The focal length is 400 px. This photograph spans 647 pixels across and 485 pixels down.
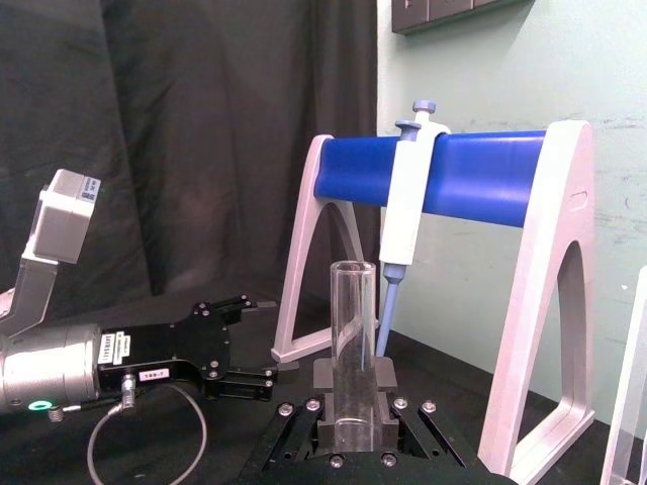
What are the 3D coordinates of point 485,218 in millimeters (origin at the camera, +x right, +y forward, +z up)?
(124, 303, 19)

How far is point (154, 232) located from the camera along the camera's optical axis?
0.720 meters

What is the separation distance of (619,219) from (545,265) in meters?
0.441

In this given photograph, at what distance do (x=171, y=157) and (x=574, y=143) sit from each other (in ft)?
2.075

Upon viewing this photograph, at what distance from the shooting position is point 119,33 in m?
0.609

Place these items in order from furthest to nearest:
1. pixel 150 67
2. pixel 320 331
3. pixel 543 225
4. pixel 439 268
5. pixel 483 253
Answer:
pixel 439 268
pixel 483 253
pixel 150 67
pixel 320 331
pixel 543 225

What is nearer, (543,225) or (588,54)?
(543,225)

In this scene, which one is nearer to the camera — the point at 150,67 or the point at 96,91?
the point at 96,91

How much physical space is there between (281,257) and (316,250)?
10.0 cm

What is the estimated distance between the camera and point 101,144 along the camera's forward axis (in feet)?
2.060

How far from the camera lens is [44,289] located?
0.241m

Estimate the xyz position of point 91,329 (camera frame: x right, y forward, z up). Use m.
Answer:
(-0.174, 0.298, -0.065)

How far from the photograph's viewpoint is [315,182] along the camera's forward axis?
478 mm

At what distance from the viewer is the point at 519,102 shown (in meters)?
0.654

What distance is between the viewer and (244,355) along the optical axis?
0.528 metres

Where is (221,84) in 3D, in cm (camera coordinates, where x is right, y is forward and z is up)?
(-18.3, 71.9, 28.9)

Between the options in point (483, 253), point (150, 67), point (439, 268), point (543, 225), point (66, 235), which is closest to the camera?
point (66, 235)

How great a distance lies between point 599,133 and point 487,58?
223 mm

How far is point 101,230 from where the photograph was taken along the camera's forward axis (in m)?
0.661

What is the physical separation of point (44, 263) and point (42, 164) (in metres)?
0.462

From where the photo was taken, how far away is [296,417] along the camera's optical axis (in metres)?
0.136

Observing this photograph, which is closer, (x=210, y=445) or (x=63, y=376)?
(x=63, y=376)

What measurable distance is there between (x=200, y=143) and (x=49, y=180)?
0.247 meters
